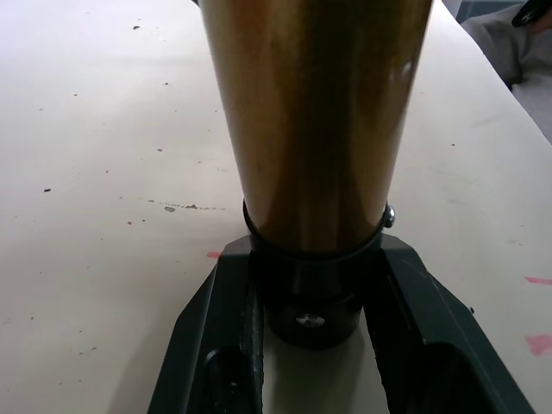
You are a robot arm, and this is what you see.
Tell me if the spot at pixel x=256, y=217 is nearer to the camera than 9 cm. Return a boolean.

true

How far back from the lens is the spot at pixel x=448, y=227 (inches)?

Somewhere near 4.7 in.

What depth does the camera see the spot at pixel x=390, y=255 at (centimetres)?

7.2 cm, roughly.

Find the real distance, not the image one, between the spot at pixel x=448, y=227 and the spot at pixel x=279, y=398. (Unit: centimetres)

That's roughly 8.1 cm.

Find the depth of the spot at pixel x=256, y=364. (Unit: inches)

Estimated at 2.5 in.

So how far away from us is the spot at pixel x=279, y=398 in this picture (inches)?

It's 3.2 in away.

